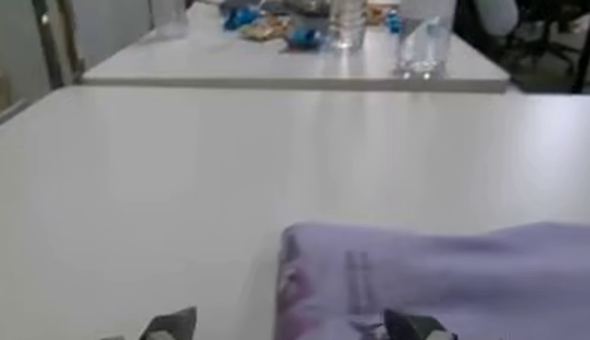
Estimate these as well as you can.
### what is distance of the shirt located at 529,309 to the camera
266 mm

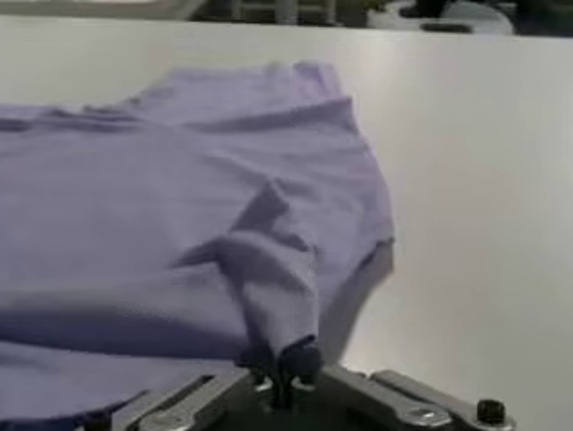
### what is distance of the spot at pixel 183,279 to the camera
291 mm

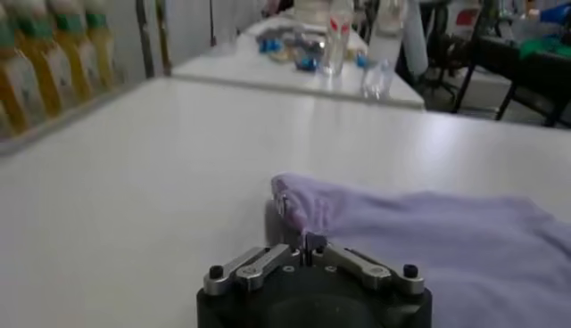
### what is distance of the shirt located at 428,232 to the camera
272 mm

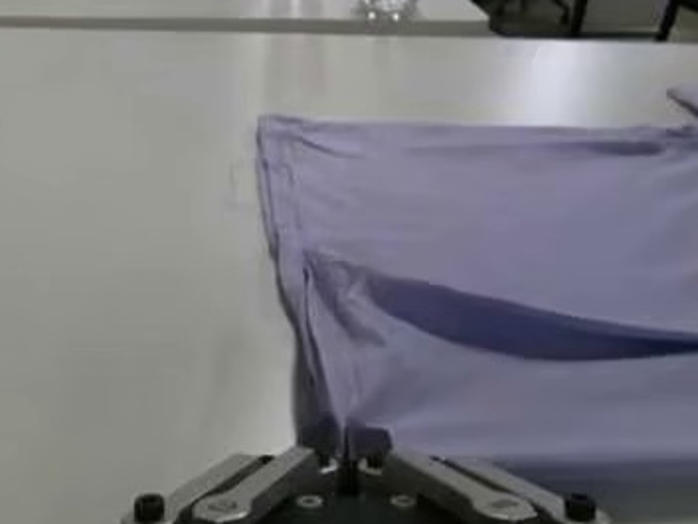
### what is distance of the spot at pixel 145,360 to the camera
269 mm

